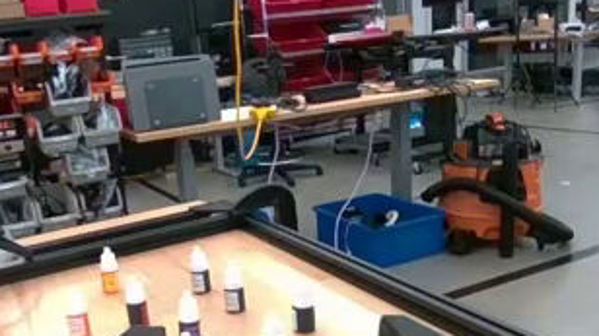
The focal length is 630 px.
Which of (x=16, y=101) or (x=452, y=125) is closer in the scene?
(x=16, y=101)

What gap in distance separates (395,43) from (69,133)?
2.76 meters

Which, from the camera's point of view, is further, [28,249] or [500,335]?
[28,249]

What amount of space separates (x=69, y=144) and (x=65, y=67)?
0.29m

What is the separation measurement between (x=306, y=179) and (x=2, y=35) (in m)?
2.23

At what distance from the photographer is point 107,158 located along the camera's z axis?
2.38 m

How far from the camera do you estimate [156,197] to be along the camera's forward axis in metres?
3.35

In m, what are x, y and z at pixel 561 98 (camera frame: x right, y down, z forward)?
(2.406, -0.628, 6.323)

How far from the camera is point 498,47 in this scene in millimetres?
5887

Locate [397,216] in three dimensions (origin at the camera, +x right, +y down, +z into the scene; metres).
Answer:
(0.453, 0.239, 3.066)

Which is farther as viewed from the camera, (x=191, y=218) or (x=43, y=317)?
(x=191, y=218)

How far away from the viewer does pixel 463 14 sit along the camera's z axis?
4.86m

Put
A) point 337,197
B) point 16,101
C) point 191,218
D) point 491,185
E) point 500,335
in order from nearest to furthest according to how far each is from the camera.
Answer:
point 500,335 < point 191,218 < point 16,101 < point 491,185 < point 337,197

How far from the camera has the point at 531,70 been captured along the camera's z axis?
598.1 centimetres

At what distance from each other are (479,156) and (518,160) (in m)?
0.17

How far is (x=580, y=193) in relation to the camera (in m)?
3.82

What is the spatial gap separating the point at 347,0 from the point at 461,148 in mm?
2304

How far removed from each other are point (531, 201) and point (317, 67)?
75.93 inches

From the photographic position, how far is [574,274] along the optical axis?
105.52 inches

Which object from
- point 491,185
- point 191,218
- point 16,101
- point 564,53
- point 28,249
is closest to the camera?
point 28,249

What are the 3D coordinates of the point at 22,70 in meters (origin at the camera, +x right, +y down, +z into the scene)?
(-1.053, -0.370, 2.302)

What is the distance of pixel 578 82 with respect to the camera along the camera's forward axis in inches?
230.20

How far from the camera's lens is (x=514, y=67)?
600.8 centimetres
